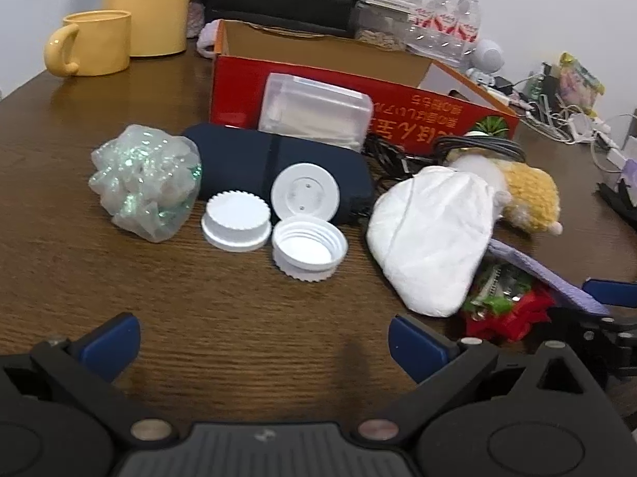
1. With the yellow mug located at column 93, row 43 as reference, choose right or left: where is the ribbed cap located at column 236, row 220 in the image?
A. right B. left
A
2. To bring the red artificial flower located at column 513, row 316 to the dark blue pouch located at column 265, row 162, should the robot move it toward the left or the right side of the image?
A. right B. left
B
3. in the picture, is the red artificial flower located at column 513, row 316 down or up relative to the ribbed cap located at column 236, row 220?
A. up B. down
B
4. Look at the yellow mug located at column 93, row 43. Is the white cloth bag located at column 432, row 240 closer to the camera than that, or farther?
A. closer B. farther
A
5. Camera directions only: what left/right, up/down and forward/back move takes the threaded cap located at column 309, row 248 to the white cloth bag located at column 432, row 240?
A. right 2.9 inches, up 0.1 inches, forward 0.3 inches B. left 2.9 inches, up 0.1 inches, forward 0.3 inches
A
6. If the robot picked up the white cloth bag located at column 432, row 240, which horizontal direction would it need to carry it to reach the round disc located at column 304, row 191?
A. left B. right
A
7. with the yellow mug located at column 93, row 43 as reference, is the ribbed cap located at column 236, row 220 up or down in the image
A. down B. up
A
